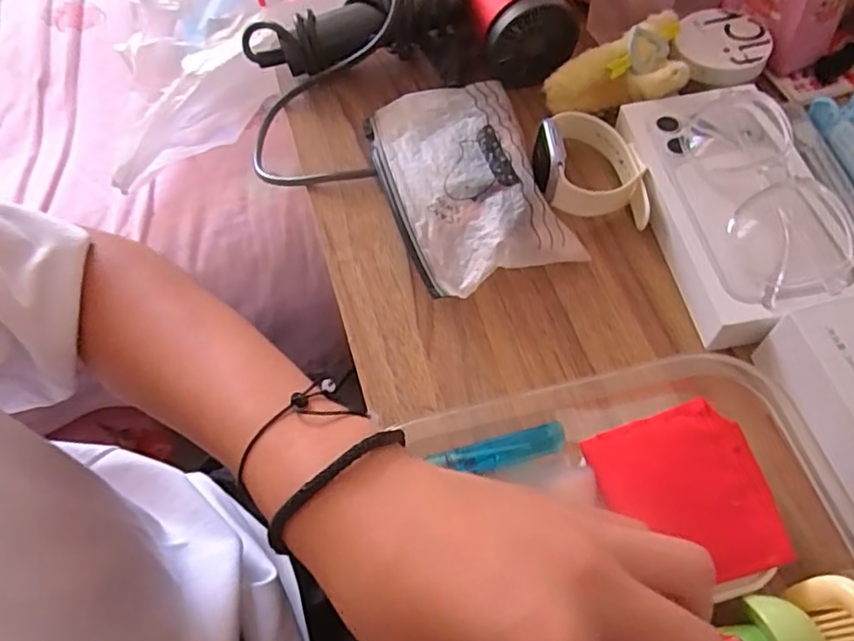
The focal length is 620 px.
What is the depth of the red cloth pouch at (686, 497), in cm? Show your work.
Edges: (649, 416), (725, 583)
Real span: about 7.9 cm
Span in pixels = sqrt((725 - 649)^2 + (583 - 416)^2) = 183 px
Depth = focal length * real span / span in pixels = 620 * 7.9 / 183 = 26.8 cm
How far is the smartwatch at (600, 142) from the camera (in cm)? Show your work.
Edges: (586, 113), (586, 217)
Real span: about 6.5 cm
Span in pixels = 217 - 113 = 104 px
Depth = focal length * real span / span in pixels = 620 * 6.5 / 104 = 38.8 cm
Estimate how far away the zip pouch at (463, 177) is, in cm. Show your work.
Edges: (419, 91), (508, 269)
Real span: about 12.8 cm
Span in pixels = sqrt((508 - 419)^2 + (269 - 91)^2) = 199 px
Depth = focal length * real span / span in pixels = 620 * 12.8 / 199 = 39.9 cm
